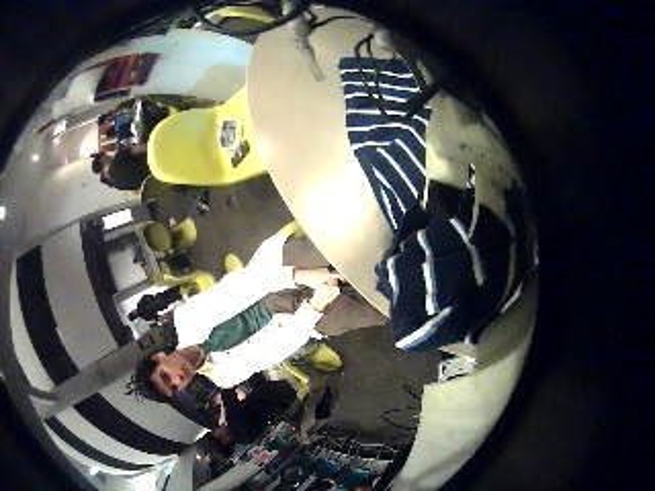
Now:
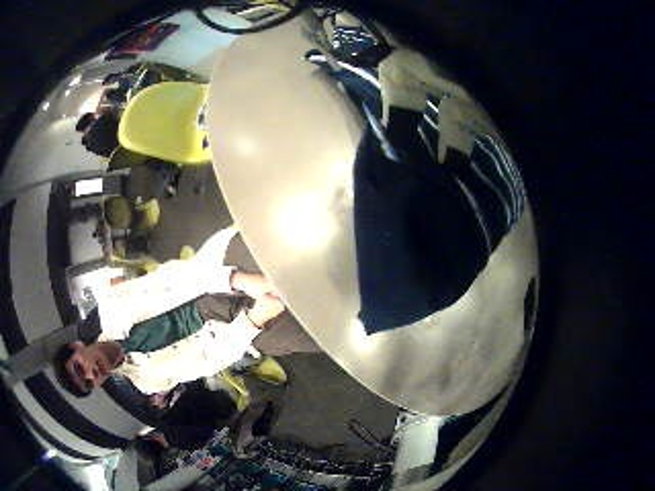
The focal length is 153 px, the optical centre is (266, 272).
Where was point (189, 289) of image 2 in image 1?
[256, 290]
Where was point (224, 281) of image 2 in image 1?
[287, 278]
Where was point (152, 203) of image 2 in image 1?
[186, 223]
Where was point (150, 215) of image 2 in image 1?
[187, 234]
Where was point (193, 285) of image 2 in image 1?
[260, 286]
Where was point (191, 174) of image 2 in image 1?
[221, 191]
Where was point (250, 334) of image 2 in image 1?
[313, 319]
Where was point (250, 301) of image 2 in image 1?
[310, 292]
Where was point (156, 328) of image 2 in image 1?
[231, 328]
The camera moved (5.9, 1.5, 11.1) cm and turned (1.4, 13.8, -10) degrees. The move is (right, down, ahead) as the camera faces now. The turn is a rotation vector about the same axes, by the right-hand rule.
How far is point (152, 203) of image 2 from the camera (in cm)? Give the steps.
Match in image 1: (186, 223)
Lens distortion: too large to triangulate
Depth ~ 186.6 cm
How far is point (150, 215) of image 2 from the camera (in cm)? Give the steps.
Match in image 1: (187, 234)
Lens distortion: too large to triangulate
Depth ~ 185.2 cm
